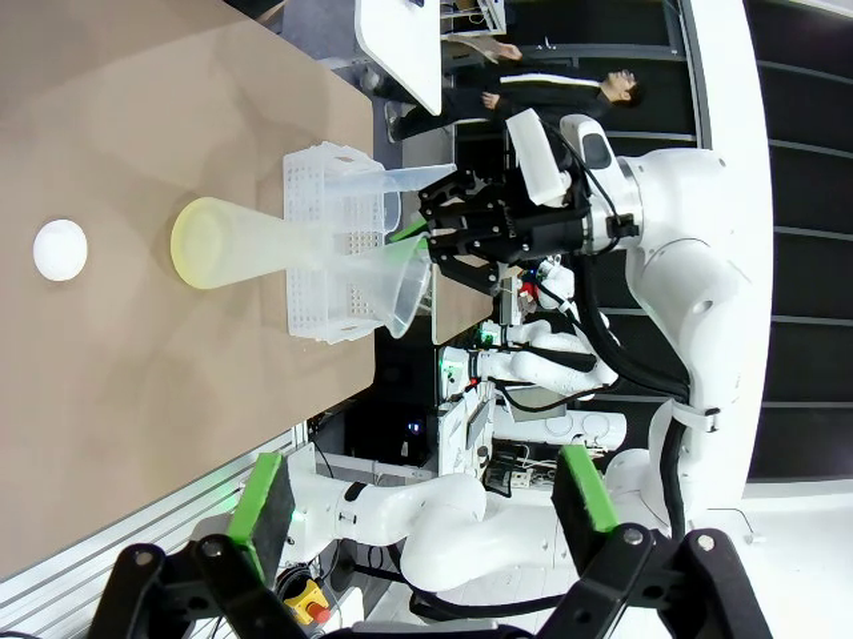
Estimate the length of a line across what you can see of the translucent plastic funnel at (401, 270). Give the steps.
True size ≈ 7.2 cm
Edge pixels: (367, 300), (424, 251)
Apparent size = sqrt((424 - 367)^2 + (300 - 251)^2) = 75 px
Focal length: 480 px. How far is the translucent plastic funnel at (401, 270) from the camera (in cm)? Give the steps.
Depth = focal length * true size / apparent size = 480 * 7.2 / 75 = 46.1 cm
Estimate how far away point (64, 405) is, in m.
0.342
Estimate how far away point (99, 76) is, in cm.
34.0
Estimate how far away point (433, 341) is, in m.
1.890
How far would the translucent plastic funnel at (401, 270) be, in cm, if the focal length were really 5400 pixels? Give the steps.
Depth = focal length * true size / apparent size = 5400 * 7.2 / 75 = 518.4 cm
